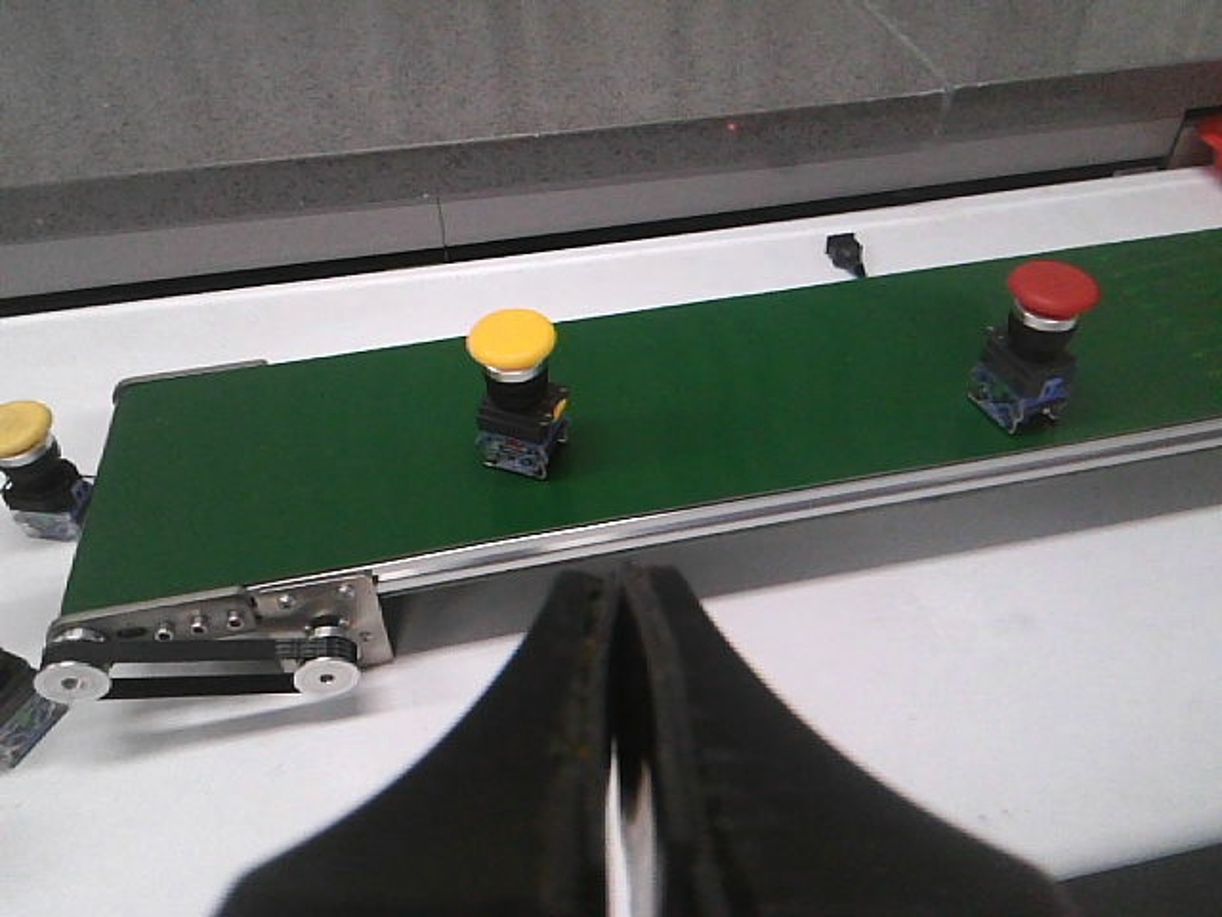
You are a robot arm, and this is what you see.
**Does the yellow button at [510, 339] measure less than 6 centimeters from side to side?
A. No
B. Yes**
B.

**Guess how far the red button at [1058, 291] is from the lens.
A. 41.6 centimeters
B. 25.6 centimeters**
A.

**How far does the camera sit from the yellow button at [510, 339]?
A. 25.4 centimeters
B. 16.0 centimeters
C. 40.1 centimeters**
C.

